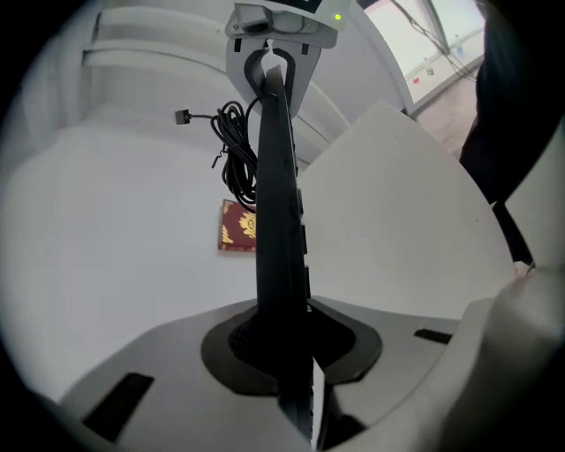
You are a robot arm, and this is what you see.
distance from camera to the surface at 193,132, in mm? Looks like 572 millimetres.
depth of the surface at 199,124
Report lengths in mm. It's 626 millimetres away.
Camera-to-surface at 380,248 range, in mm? It's about 268 millimetres away.
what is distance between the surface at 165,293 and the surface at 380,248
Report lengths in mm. They're about 542 millimetres apart.
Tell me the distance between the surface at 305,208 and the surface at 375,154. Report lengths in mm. About 296 millimetres, straight-line.
